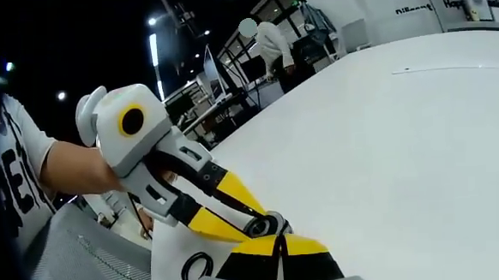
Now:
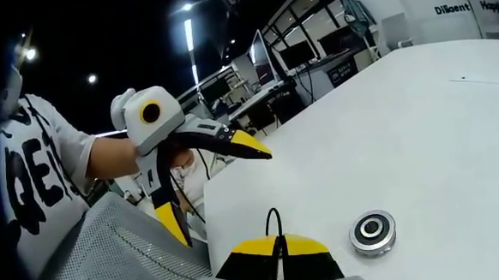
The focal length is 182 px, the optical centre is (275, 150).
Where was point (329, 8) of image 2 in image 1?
[291, 19]
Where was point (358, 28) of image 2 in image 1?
[318, 36]
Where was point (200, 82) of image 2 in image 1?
[166, 98]
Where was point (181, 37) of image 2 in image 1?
[147, 51]
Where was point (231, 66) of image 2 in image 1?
[196, 81]
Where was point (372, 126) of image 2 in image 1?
[301, 129]
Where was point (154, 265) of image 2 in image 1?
[104, 267]
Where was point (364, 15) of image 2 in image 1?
[324, 23]
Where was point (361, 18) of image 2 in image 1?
[321, 26]
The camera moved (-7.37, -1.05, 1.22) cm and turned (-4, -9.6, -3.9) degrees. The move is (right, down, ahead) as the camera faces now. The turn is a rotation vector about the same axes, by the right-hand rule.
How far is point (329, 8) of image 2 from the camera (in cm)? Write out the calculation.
In image 1: (291, 19)
Lens distortion: too large to triangulate
Depth by eye ≈ 250.3 cm
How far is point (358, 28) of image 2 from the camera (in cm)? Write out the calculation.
In image 1: (318, 36)
Lens distortion: too large to triangulate
Depth by eye ≈ 164.3 cm
